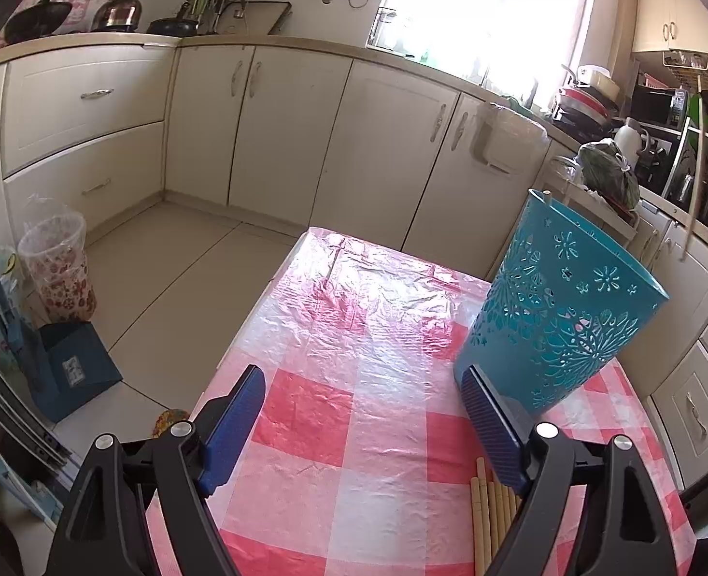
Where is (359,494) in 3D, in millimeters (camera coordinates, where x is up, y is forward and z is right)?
(-116, 138, 2)

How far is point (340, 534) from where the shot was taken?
0.115m

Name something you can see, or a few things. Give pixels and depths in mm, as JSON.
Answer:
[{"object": "checked tabletop", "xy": [344, 439], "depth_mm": 165}]

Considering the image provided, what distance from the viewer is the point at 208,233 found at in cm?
106.4

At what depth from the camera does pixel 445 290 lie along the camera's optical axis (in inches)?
13.26

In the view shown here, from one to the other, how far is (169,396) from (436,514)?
61.7 centimetres

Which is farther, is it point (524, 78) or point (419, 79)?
point (524, 78)

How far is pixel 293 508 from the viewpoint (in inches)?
4.78

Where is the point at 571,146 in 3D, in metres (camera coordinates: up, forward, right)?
(0.513, 0.768, 0.779)

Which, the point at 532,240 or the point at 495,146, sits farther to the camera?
the point at 495,146

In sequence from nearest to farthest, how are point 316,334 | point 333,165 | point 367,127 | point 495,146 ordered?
1. point 316,334
2. point 495,146
3. point 367,127
4. point 333,165

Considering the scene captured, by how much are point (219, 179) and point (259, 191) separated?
0.628 feet

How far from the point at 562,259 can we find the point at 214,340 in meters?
0.754

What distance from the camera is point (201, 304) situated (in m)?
0.781

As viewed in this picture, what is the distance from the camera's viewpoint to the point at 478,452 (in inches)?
6.99

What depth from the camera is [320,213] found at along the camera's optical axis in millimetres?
1101

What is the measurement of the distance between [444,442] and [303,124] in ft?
3.369

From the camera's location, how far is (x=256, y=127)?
93.5cm
